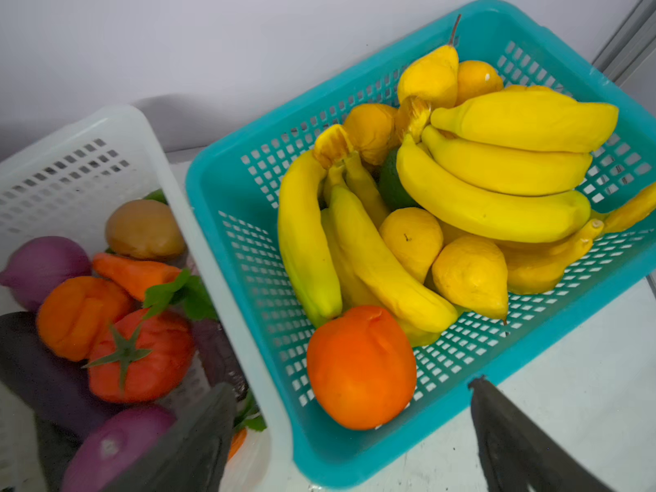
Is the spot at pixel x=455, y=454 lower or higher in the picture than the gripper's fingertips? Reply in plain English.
In the picture, the spot at pixel x=455, y=454 appears lower than the gripper's fingertips.

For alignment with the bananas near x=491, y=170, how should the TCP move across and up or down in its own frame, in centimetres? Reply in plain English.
Aligning the claw with the bananas near x=491, y=170 in the gripper's frame takes 10.2 centimetres right and 4.1 centimetres up.

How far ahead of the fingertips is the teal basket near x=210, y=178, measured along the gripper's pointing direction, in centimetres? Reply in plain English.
The fingertips would come level with the teal basket near x=210, y=178 after a forward move of 18.0 centimetres.

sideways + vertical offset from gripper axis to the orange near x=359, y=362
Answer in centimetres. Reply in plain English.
In the end effector's frame, pointing the fingers straight at the orange near x=359, y=362 calls for a shift of 0.9 centimetres right and 5.3 centimetres down.

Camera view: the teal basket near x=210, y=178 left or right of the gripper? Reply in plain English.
Relative to the gripper, the teal basket near x=210, y=178 is on the left.

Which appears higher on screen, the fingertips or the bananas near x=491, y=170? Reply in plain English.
The bananas near x=491, y=170 is higher in the picture.

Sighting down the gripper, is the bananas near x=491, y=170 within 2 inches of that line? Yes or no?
No.

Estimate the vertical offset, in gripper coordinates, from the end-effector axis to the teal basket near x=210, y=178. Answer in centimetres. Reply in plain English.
The gripper's vertical error to the teal basket near x=210, y=178, expressed in its own frame, is 2.1 centimetres up.

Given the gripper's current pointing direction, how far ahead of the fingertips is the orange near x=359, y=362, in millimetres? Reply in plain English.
Moving straight along its axis, the tool tip reaches the level of the orange near x=359, y=362 after 58 millimetres.

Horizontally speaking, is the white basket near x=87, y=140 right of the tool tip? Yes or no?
No.

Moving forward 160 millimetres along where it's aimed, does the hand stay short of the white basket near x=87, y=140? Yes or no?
Yes.

